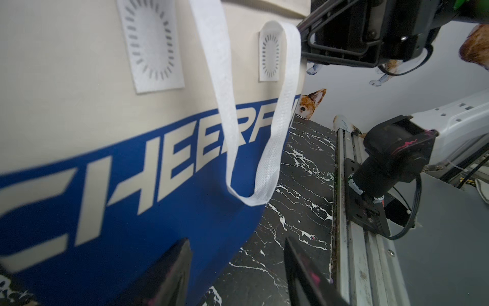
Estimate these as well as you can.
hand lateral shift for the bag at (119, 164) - left 0.04 m
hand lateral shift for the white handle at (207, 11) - left 0.01 m
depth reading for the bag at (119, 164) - 0.05 m
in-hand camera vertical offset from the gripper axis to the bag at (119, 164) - up 0.06 m
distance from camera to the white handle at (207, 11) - 0.06 m
